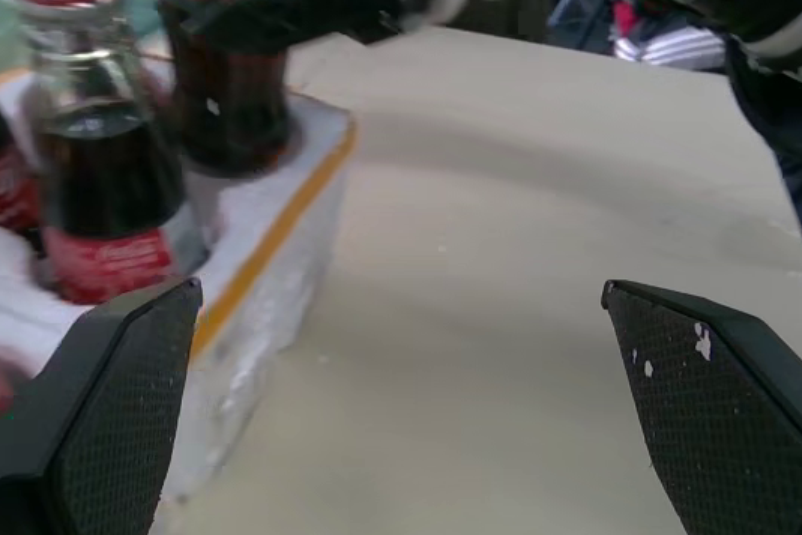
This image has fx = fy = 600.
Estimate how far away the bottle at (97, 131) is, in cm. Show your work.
True span ≈ 3.6 cm
Endpoints: (40, 149), (157, 113)
Span in pixels = √((157 − 40)² + (149 − 113)²) = 122 px
Depth = focal length × true span ÷ span in pixels = 600 × 3.6 ÷ 122 = 17.7 cm
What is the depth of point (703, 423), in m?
0.075
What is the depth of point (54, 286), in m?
0.200
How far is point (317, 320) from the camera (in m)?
0.316
